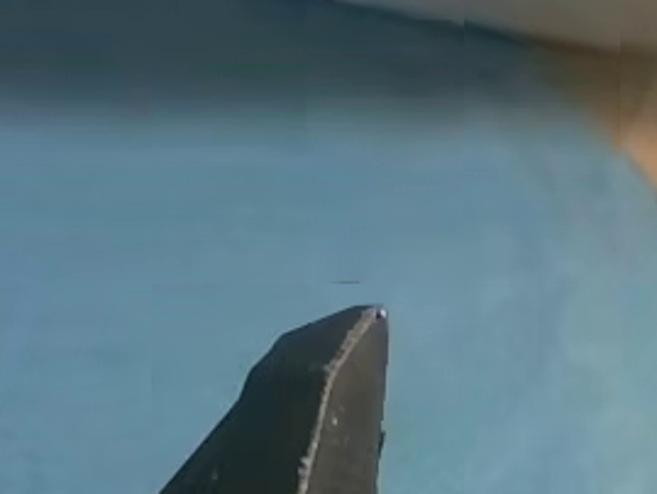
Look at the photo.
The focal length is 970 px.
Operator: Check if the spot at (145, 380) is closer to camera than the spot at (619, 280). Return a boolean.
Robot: true
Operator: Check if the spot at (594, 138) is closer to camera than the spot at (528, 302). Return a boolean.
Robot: false
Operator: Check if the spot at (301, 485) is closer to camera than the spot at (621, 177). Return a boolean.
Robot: true
